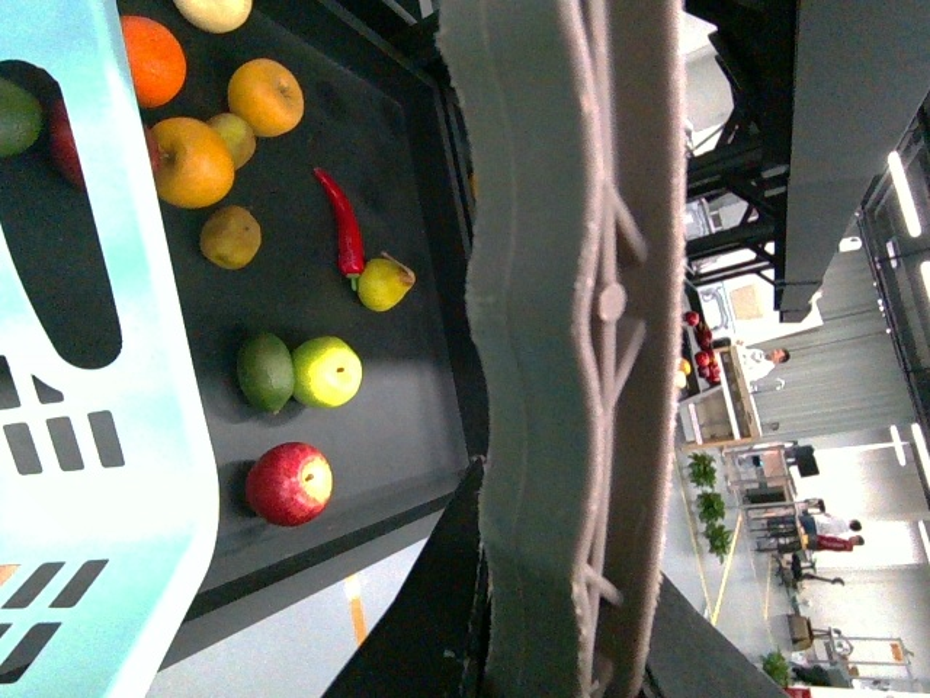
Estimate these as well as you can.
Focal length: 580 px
width (the orange fruit at 195,175) (millimeters): 60
farther target (the orange fruit at 195,175, the teal basket): orange fruit
